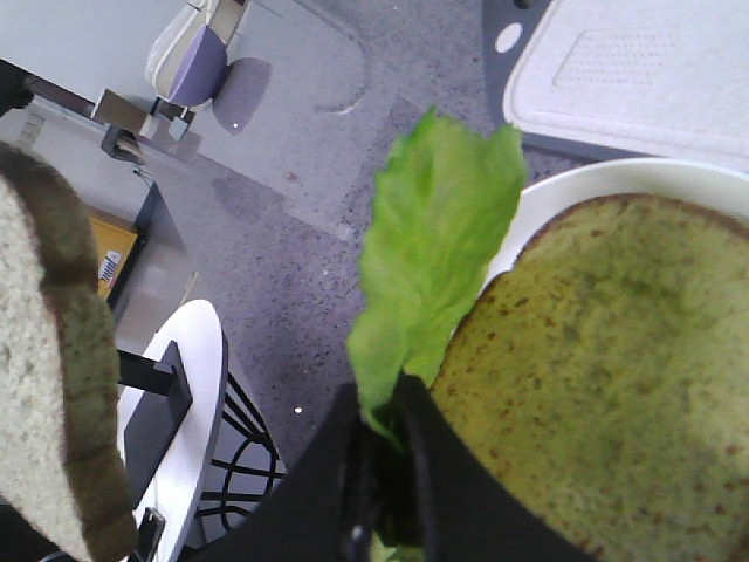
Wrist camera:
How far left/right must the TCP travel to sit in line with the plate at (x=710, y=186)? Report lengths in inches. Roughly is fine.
Right by 3 inches.

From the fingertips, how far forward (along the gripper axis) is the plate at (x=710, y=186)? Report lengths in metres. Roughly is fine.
0.05 metres.

